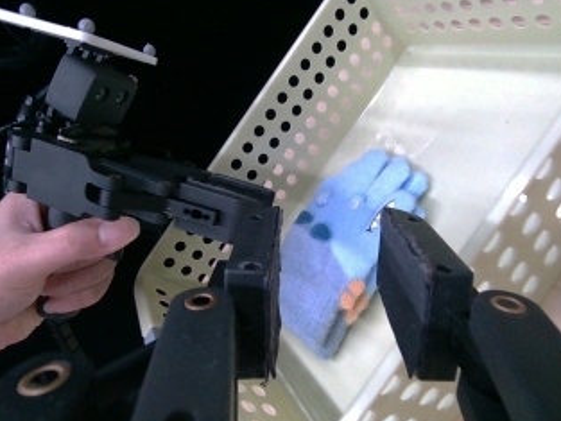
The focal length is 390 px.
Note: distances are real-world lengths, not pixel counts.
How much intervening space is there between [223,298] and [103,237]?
0.15m

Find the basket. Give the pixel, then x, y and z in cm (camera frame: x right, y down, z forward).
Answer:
[540,201], at (9.1, -0.3, 13.3)

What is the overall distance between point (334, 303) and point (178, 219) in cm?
9.7

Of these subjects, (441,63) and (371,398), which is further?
(441,63)

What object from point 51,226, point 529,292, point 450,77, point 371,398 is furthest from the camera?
point 450,77

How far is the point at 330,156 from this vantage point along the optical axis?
32.2 cm

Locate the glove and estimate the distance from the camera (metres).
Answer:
(343, 231), 0.241 metres

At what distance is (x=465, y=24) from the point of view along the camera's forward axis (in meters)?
0.25

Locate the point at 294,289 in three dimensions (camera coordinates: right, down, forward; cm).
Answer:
(0.9, 4.8, 23.8)

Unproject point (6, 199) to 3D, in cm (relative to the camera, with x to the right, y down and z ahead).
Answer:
(-15.6, -0.6, 22.5)

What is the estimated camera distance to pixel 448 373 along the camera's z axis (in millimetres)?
65

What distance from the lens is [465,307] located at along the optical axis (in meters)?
0.06

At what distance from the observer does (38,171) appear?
0.609 ft

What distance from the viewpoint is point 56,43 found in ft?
2.40

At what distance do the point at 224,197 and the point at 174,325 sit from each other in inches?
4.95

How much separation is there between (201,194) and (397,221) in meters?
0.12

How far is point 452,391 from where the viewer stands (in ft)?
0.51

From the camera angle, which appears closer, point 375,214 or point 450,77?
point 375,214

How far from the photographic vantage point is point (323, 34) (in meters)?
0.28
